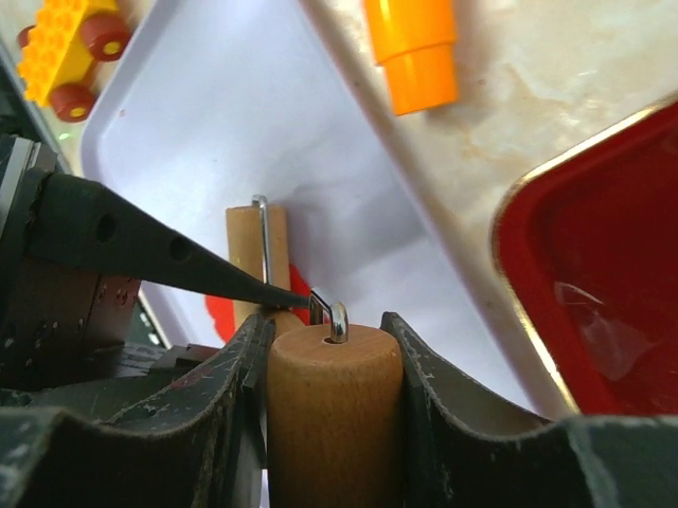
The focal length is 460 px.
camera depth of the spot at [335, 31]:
8 in
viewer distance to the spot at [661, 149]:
6 in
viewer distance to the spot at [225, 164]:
10 in
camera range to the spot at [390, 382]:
4 in
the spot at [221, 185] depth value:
11 in
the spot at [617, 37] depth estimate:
6 in
